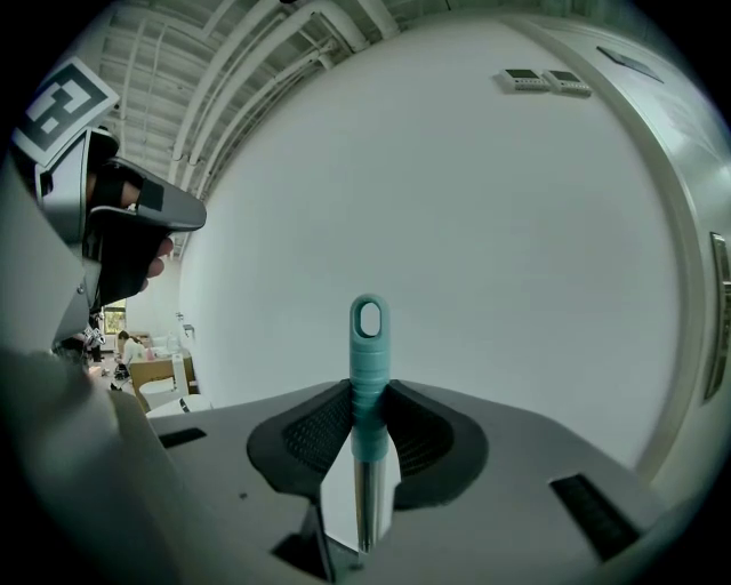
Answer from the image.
- How far from the camera would you say the bare white wall seen at (491, 229) is? Answer in mm.
- From the viewpoint of this photo, the bare white wall seen at (491, 229) is 200 mm away.
- Let me know the depth of the spot at pixel (386, 134). Answer in mm.
- The depth of the spot at pixel (386, 134) is 293 mm.
- what is distance of the spot at pixel (214, 337) to the camera
Answer in mm.
- The spot at pixel (214, 337) appears at a camera distance of 775 mm.
- Next, the distance between the bare white wall seen at (491, 229) and the spot at pixel (295, 169). Answer in mm.
- A straight line from the bare white wall seen at (491, 229) to the spot at pixel (295, 169) would be 561 mm long.
- More than 200 mm between the camera and the spot at pixel (376, 430)?
- No
- The spot at pixel (295, 169) or the spot at pixel (217, 335), which one's closer?
- Of the spot at pixel (217, 335) and the spot at pixel (295, 169), the one in front from the camera's view is the spot at pixel (295, 169).
- Is the spot at pixel (496, 326) out past 140 mm from the camera?
- Yes
